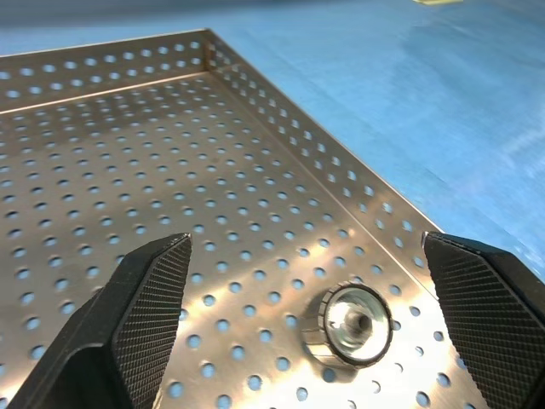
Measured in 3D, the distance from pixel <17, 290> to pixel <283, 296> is 0.143 m.
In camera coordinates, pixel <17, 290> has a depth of 0.178 m.
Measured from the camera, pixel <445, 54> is 0.458 m away.
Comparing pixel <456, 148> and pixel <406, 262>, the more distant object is pixel <456, 148>.
